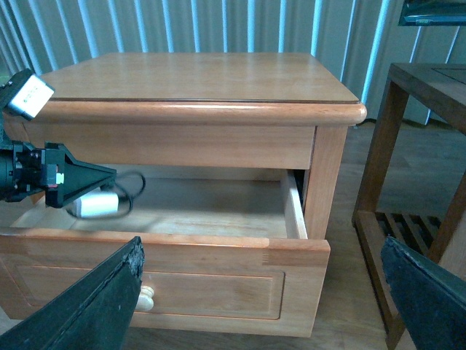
how far is the drawer at pixel (211,207) away from the gripper tips
(in mm) No need to be exact. Reply in plain English.
Estimated at 393 mm.
